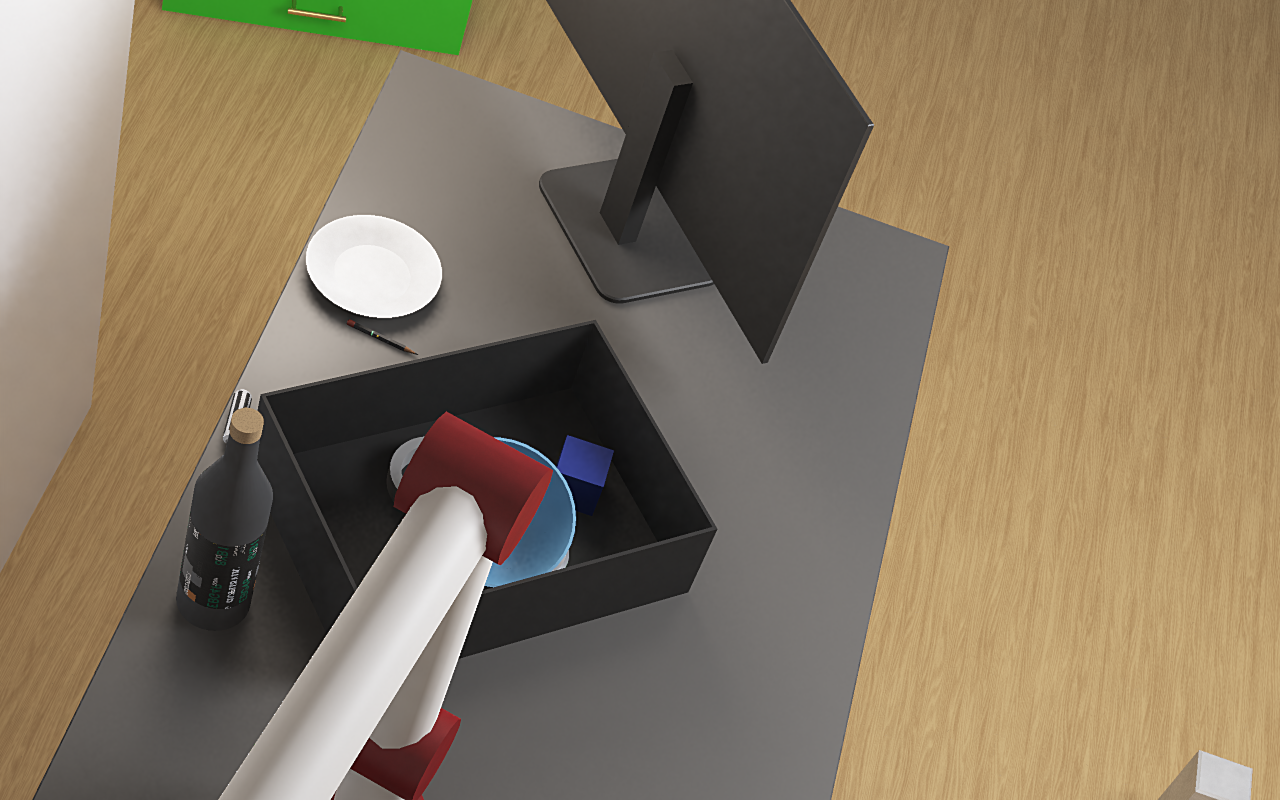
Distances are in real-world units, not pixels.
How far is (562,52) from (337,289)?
1.888 meters

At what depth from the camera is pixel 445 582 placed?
5.860 ft

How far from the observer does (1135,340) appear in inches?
172.09

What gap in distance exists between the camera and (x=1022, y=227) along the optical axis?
176.88 inches

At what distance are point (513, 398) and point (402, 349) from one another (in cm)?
14.0

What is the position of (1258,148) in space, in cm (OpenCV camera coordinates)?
(128.6, -52.3, 482.8)

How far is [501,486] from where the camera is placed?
1826 mm

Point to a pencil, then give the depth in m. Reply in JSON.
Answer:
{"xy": [379, 336], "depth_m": 2.661}

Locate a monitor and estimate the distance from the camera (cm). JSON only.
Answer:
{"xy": [711, 151], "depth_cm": 264.8}

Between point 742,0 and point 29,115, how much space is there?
862 millimetres

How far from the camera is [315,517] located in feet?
7.717

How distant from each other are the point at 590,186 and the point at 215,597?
0.820 metres

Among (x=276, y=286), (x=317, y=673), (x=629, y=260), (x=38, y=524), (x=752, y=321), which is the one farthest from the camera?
(x=276, y=286)

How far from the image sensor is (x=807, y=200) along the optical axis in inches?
97.89

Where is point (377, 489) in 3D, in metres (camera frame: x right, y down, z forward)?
(-0.286, 0.097, 2.528)

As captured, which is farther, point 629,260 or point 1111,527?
point 1111,527

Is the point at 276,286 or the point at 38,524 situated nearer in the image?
the point at 38,524

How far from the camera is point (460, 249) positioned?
9.141 ft

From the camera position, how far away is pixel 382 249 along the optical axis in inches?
108.25
